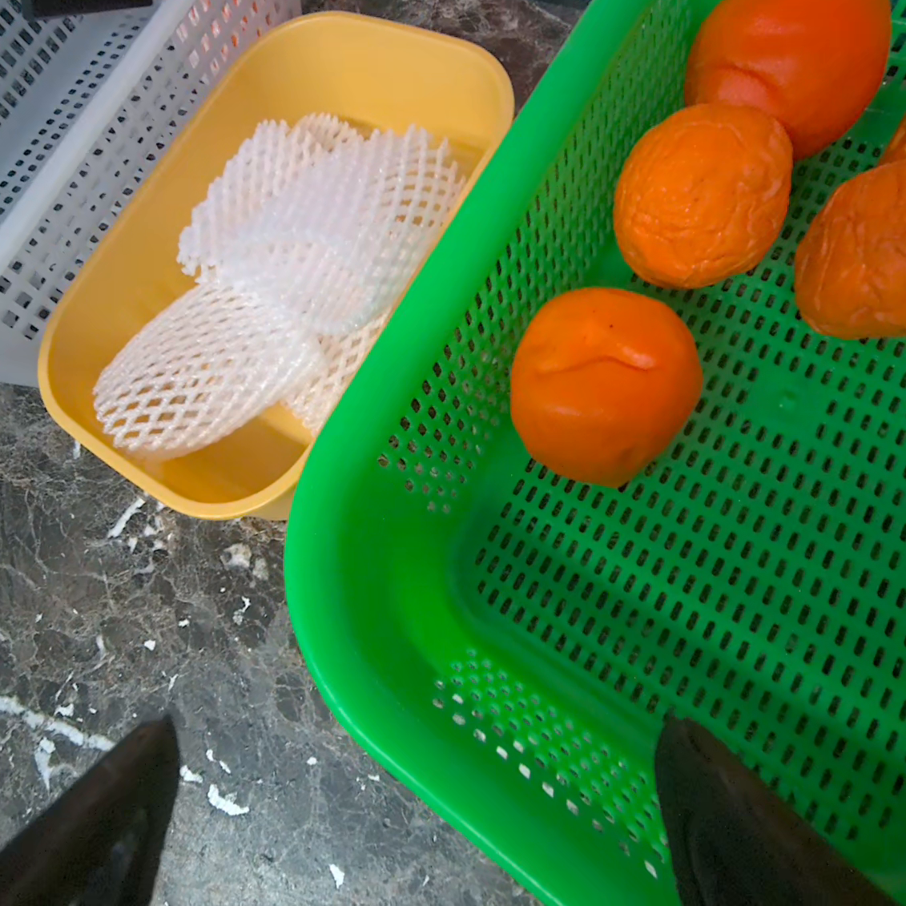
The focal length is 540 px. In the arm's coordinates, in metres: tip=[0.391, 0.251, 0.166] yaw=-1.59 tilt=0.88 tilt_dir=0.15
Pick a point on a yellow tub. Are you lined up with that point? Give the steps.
Yellow tub: at (374, 54)
Going straight down, the gripper lands at: (460, 722)
Gap right in the image ≈ -0.039 m
Gap up in the image ≈ 0.295 m
Image right, in the arm's axes = (cos(yaw), sin(yaw)) = (cos(-1.59), sin(-1.59)) = (-0.019, -1.000)
Image up, in the arm's axes = (-sin(yaw), cos(yaw)) = (1.000, -0.019)
Move = gap right · image right + gap up · image up = -0.039 · (-0.019, -1.000) + 0.295 · (1.000, -0.019) = (0.296, 0.033) m
Goal = tip + move = (0.391, 0.251) + (0.296, 0.033) = (0.687, 0.284) m
Length of the move = √(0.296² + 0.033²) = 0.298 m
Lined up (within 0.02 m)? 0.298 ≥ 0.02, so no
